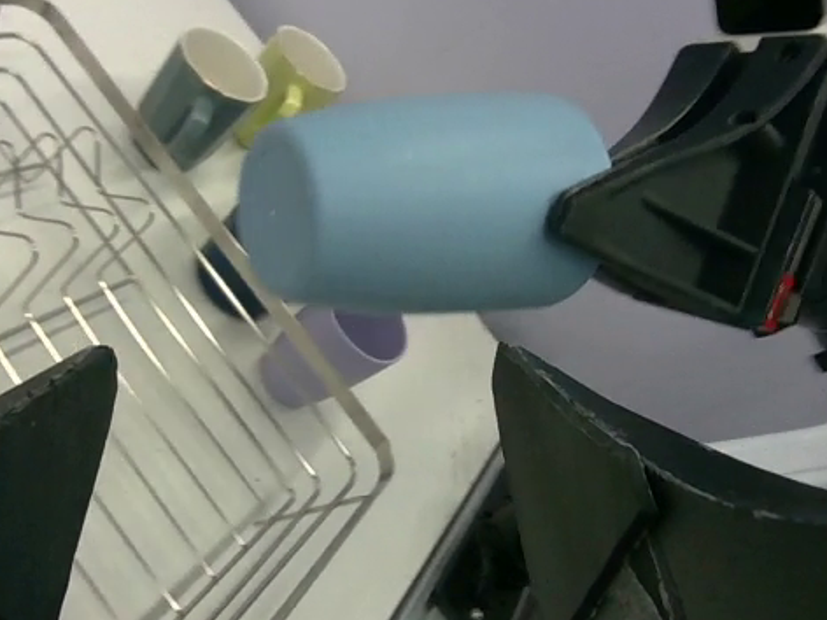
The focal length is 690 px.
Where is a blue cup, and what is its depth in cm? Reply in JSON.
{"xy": [407, 205], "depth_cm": 19.4}
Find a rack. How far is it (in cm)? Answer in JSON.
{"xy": [30, 232], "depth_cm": 48.7}
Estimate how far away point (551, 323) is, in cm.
83.7
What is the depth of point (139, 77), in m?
0.658
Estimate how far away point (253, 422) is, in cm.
52.3
